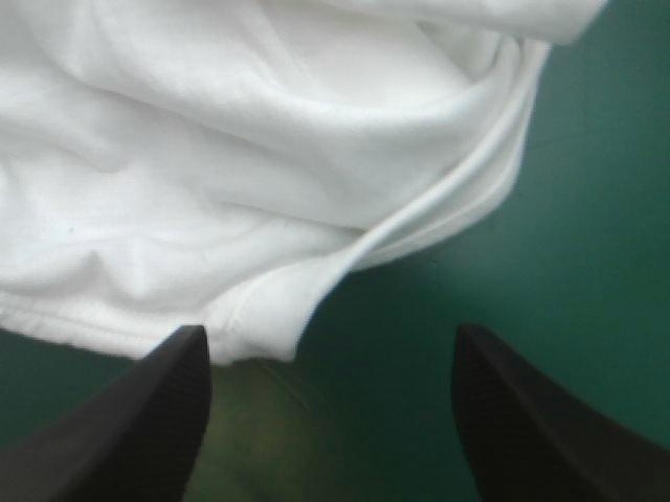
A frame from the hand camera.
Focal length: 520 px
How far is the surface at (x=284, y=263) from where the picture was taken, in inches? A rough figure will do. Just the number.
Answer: 6
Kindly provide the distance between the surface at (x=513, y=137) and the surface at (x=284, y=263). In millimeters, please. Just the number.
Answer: 81
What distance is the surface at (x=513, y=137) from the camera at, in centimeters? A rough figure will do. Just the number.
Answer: 16
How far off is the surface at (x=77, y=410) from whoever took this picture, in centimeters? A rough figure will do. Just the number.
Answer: 8
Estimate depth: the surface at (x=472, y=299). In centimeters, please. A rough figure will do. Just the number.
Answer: 17
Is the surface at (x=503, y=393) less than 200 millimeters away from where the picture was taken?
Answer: Yes
